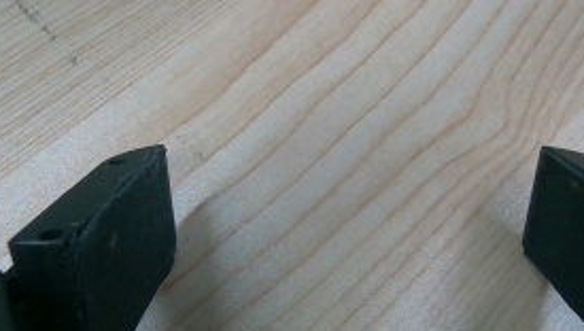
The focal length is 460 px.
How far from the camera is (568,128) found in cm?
11.2

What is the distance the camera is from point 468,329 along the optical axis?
9.2 cm

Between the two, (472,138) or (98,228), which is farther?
(472,138)

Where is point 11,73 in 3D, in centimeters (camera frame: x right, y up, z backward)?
(-7.4, 2.4, -12.8)

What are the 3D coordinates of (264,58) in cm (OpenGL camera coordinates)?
(-0.7, 2.9, -12.6)

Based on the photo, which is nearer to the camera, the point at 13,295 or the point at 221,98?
the point at 13,295

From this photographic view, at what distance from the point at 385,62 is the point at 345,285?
61mm

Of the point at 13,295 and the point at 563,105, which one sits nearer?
the point at 13,295

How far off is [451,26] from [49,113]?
0.109 metres

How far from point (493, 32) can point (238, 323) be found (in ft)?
0.335

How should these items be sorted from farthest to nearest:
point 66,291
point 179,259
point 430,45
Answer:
point 430,45, point 179,259, point 66,291

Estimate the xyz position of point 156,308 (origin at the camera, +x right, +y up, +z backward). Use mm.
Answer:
(-29, -30, -98)

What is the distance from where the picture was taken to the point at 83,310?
0.210 ft

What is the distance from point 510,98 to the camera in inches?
4.61

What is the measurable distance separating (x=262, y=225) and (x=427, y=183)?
1.58 inches

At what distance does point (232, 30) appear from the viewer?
0.429ft

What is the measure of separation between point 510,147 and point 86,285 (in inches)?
3.80

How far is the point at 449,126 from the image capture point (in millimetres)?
114

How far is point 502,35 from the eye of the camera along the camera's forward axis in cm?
12.6

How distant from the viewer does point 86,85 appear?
0.409 ft

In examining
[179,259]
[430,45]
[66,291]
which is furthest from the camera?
[430,45]

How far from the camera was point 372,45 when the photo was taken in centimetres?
12.6
